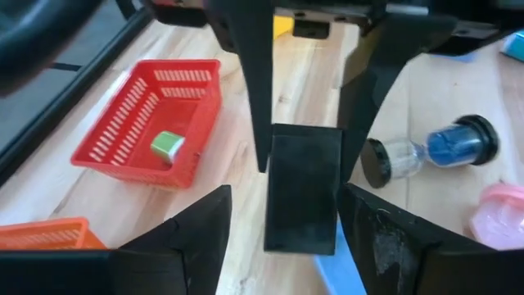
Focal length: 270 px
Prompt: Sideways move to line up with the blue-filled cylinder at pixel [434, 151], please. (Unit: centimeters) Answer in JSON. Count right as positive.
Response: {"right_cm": 14.1}

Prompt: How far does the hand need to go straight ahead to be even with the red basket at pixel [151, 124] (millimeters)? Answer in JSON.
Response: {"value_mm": 234}

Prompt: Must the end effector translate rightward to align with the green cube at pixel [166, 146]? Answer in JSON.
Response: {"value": false}

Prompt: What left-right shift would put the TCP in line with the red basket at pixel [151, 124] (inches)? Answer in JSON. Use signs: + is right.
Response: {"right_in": -6.1}

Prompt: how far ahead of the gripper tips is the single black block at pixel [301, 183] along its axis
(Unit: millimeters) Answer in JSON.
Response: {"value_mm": 14}

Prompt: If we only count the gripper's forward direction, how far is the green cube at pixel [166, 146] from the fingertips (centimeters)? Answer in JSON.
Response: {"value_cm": 16.4}

